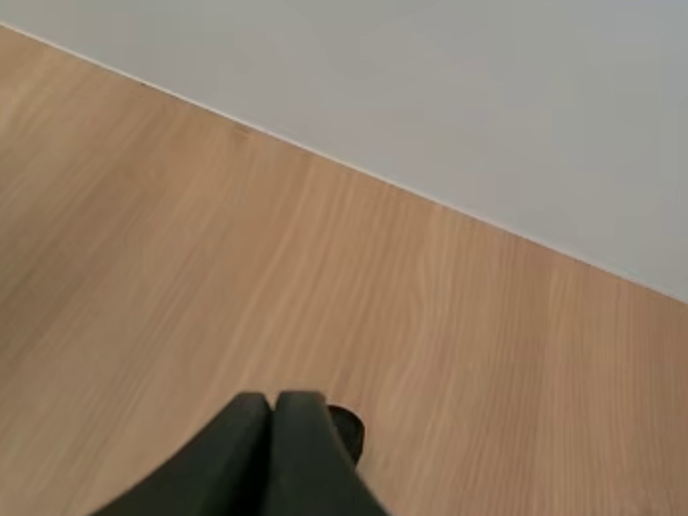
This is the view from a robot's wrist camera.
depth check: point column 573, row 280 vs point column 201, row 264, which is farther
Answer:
point column 573, row 280
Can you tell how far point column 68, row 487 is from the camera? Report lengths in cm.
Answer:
31.4
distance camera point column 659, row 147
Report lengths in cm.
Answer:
42.1
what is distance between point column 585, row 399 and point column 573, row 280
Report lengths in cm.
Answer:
8.7
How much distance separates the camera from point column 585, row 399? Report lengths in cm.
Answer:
41.8
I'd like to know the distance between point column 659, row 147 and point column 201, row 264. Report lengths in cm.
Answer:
25.9
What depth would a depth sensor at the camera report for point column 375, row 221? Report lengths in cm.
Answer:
46.3
